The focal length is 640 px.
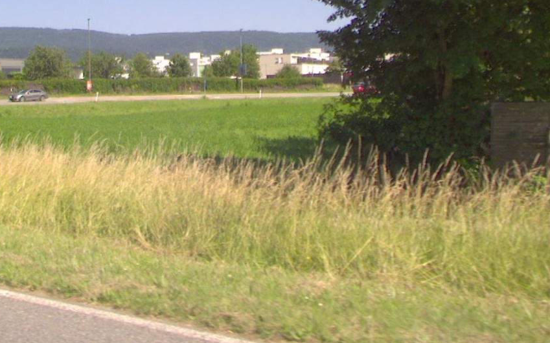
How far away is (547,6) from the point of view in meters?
11.8

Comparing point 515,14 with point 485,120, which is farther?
point 485,120

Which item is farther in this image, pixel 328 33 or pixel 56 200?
pixel 328 33

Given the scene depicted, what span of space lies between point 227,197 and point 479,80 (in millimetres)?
6638

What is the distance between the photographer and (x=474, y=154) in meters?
13.2

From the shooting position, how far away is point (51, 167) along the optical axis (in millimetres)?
9267

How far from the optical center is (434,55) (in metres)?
12.1

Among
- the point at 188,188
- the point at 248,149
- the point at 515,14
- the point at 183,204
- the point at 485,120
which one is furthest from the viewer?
the point at 248,149

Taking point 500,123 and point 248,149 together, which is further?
point 248,149

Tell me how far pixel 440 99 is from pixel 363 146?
1.72 m

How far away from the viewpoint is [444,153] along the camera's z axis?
512 inches

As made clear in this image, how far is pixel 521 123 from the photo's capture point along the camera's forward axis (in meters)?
13.1

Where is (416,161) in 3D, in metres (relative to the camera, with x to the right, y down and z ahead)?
(2.72, -0.24, 13.46)

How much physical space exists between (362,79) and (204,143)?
11481 mm

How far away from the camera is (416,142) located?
1329cm

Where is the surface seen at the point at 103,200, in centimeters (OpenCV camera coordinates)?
(-217, 37, 788)

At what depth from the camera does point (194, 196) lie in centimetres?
727

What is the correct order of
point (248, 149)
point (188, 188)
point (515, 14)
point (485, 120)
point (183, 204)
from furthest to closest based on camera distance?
point (248, 149) > point (485, 120) > point (515, 14) > point (188, 188) > point (183, 204)

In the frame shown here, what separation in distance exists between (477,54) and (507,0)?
1.22m

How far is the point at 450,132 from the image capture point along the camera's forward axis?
13.3 metres

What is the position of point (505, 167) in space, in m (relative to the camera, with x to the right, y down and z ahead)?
(4.27, -0.13, 13.28)

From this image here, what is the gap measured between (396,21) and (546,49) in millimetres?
2410

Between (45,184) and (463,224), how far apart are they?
205 inches
